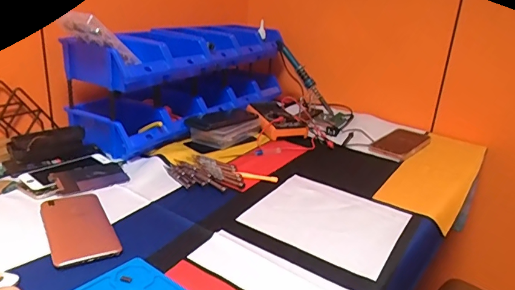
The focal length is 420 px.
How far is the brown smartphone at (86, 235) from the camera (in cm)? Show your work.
Opposite edges: (50, 255), (119, 239)
True size parallel to the image plane: about 9.0 cm
Size in pixels = sqrt((119 - 50)^2 + (255 - 239)^2) = 71 px
Depth = focal length * true size / size in pixels = 420 * 9.0 / 71 = 53.2 cm
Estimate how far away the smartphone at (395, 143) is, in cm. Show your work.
Opposite edges: (368, 148), (430, 137)
True size parallel to the image plane: about 13.3 cm
Size in pixels = sqrt((430 - 368)^2 + (148 - 137)^2) = 63 px
Depth = focal length * true size / size in pixels = 420 * 13.3 / 63 = 88.7 cm
